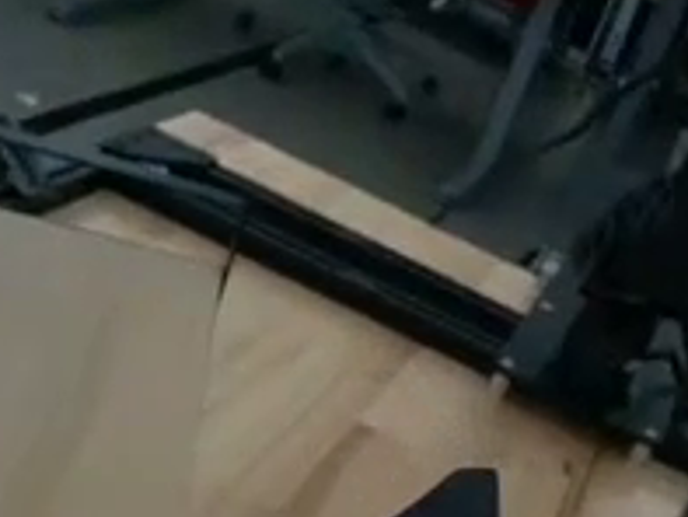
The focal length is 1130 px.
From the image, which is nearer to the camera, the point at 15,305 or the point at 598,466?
the point at 15,305

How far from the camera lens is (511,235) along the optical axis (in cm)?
321.4

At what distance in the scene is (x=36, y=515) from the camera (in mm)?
350

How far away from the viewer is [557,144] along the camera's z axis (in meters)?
3.566

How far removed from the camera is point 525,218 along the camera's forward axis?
131.58 inches

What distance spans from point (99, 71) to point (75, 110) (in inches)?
11.73

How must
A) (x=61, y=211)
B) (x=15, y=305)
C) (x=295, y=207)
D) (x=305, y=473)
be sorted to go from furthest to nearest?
(x=295, y=207) > (x=61, y=211) > (x=305, y=473) > (x=15, y=305)

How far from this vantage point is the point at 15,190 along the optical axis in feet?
2.674

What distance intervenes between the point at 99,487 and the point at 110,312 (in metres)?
0.100

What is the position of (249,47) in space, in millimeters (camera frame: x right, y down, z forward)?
(-284, -692, 3971)

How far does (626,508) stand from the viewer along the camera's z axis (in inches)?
27.55

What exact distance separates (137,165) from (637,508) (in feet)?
1.405

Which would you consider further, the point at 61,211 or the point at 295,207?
the point at 295,207

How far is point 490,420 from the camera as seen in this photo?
743 millimetres

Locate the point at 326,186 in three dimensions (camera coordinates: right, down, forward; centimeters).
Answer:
(-1.0, -5.9, 97.7)

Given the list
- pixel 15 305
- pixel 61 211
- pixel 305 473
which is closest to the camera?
pixel 15 305

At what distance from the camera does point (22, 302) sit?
17.44 inches

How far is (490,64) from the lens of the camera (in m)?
4.569

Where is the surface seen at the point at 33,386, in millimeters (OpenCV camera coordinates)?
(-98, 42, 402)

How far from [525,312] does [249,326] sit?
0.751 feet

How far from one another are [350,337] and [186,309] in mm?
324

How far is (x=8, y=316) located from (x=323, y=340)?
14.05 inches

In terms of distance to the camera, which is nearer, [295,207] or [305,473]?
[305,473]
